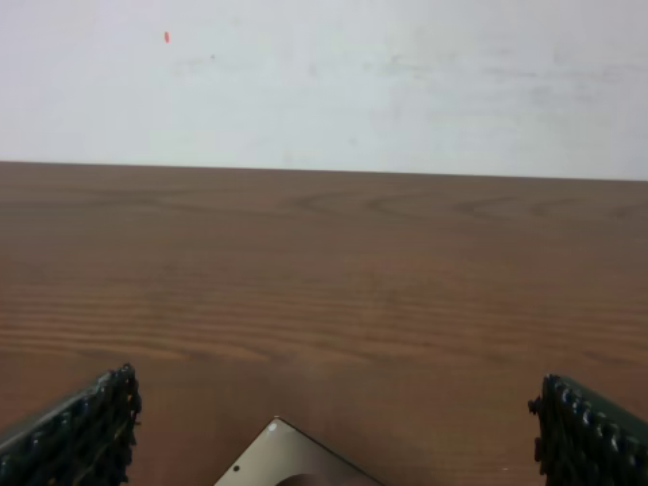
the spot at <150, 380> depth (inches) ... 12.1
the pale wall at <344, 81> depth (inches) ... 21.9
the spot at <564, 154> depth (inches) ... 23.6
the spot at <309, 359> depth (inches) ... 12.7
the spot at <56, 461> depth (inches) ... 2.8
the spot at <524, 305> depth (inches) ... 14.9
